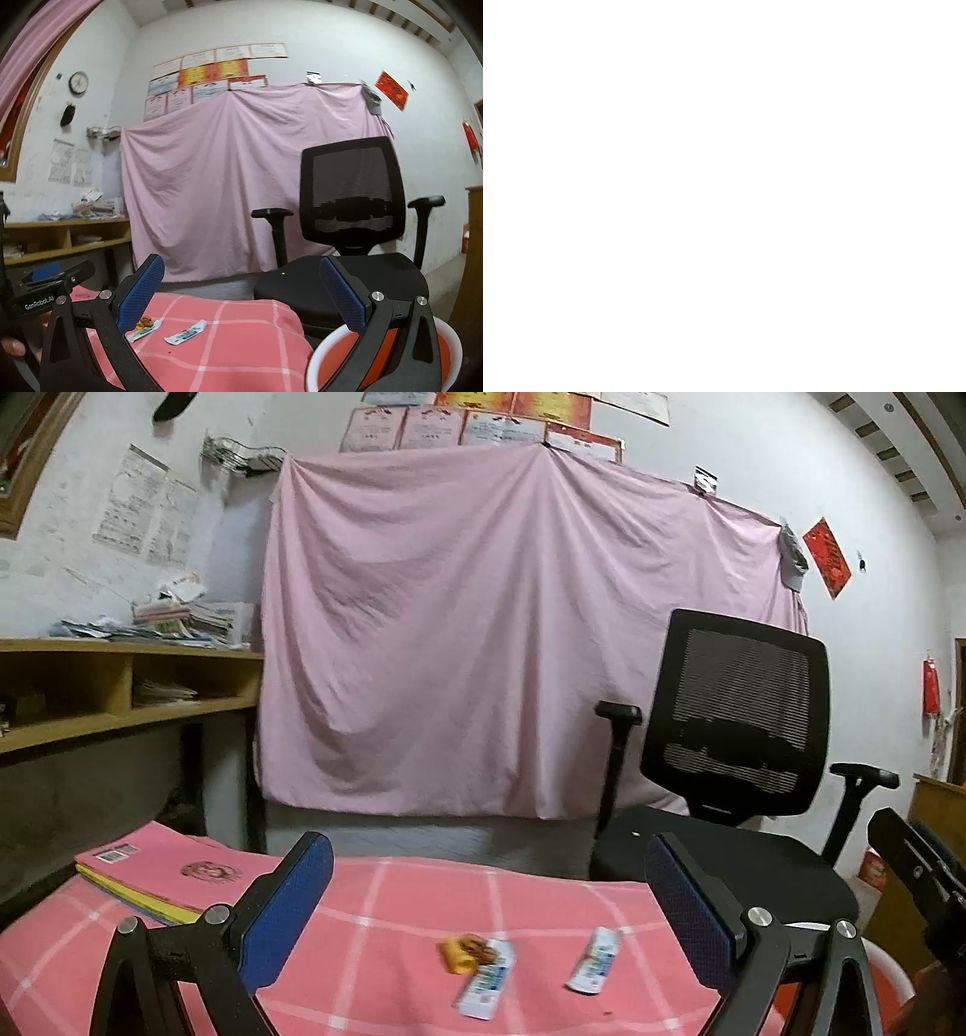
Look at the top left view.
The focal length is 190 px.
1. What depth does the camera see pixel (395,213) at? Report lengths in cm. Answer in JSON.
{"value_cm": 52.8}
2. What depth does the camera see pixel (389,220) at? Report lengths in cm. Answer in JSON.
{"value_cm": 54.8}
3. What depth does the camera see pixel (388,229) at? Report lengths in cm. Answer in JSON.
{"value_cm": 55.3}
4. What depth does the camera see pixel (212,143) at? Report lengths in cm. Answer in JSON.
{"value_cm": 110.2}
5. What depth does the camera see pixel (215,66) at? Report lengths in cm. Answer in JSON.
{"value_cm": 115.5}
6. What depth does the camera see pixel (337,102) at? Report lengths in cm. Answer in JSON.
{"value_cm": 102.8}
